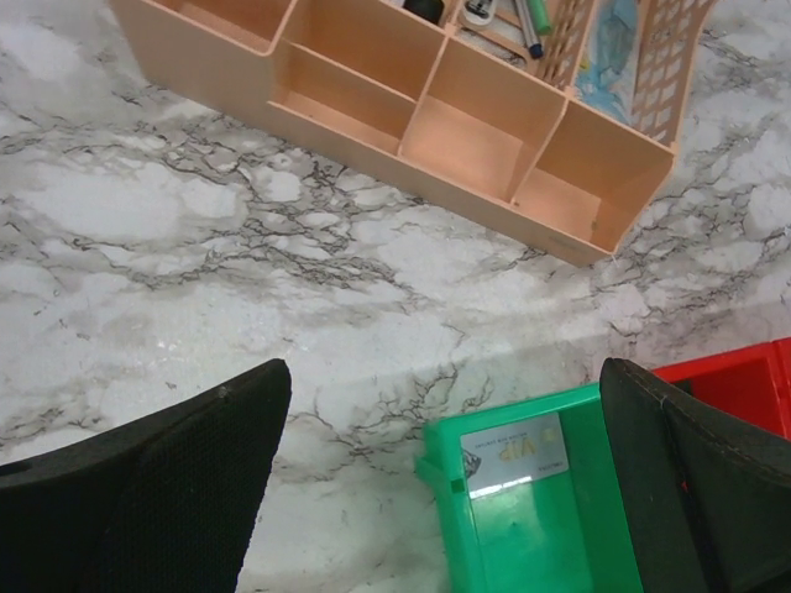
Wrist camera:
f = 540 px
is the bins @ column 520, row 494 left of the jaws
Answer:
no
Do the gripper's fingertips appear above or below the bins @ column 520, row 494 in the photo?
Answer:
above
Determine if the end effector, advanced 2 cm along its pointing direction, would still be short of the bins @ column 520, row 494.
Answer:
yes
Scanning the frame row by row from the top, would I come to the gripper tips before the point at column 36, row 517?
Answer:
yes
